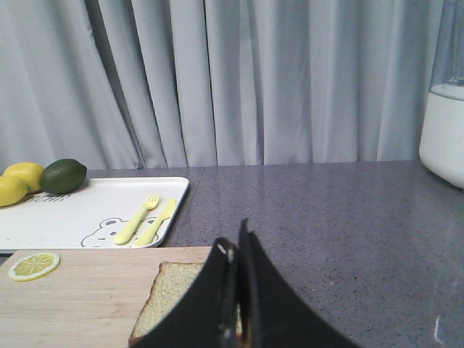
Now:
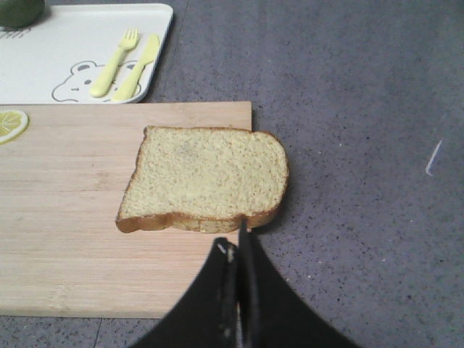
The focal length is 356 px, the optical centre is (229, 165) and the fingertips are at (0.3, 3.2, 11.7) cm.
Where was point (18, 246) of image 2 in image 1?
out of view
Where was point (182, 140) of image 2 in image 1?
[192, 273]
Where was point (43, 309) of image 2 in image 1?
out of view
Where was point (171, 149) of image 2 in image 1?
[182, 280]
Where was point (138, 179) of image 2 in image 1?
[151, 304]
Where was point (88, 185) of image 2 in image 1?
[105, 314]
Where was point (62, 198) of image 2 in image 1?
[81, 324]
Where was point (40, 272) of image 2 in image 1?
out of view
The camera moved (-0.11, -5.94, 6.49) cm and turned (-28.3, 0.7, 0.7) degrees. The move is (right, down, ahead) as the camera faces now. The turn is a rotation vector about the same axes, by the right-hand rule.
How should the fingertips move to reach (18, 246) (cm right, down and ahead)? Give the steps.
In image 1: out of view, so can't triangulate
Depth by eye ≈ 30.1 cm
Right of the camera = (x - centre x) · depth / focal length = (18 - 229) · 30.1 / 356 = -17.8 cm
Down from the camera = (y - centre y) · depth / focal length = (246 - 165) · 30.1 / 356 = 6.8 cm
Offset = (right, down, depth) - fingertips = (-17.8, 6.8, 30.1) - (0.3, 3.2, 11.7) = (-18.1, 3.6, 18.4) cm
Between the fingers? no
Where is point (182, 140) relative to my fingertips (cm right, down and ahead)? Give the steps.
In image 1: (192, 273)
Lens distortion: small
With the camera's turn undone = (192, 273) rotated by (28.3, -0.7, -0.7) degrees = (189, 94)
Disparity in y = 94 - 140 = -46 px
Pixels from centre = 94 - 165 = -71 px
Depth = (focal length · move down - pixels from centre · move ahead) / disparity = (356 · (-5.94) - (-71) · 6.49) / (-46) = (-2114.64 - (-460.79)) / (-46) = -1653.85 / (-46) = 36.0 cm
Right of the camera = (x - centre x) · depth / focal length = (182 - 229) · 36.0 / 356 = -4.8 cm
Down from the camera = (y - centre y) · depth / focal length = (140 - 165) · 36.0 / 356 = -2.5 cm
Offset = (right, down, depth) - fingertips = (-4.8, -2.5, 36.0) - (0.3, 3.2, 11.7) = (-5.1, -5.7, 24.3) cm
Between the fingers? no
